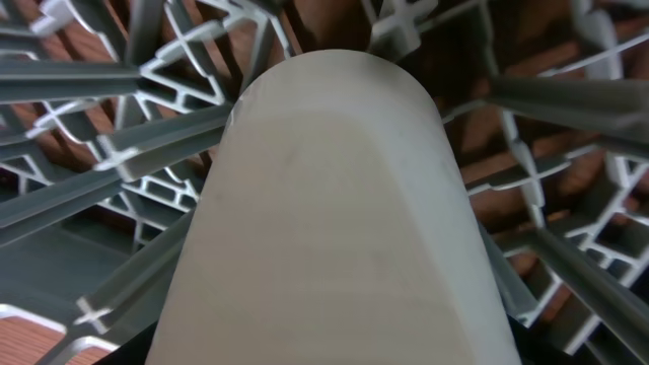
In this image, the depth of the spot at <82, 269> is roughly 17 centimeters.
The distance of the spot at <222, 48> from the spot at <82, 181> is about 9 centimeters.
The spot at <82, 181> lies at roughly 15 centimeters from the camera.
Looking at the spot at <191, 197> and the spot at <569, 345>, what sits nearer the lens is the spot at <569, 345>.
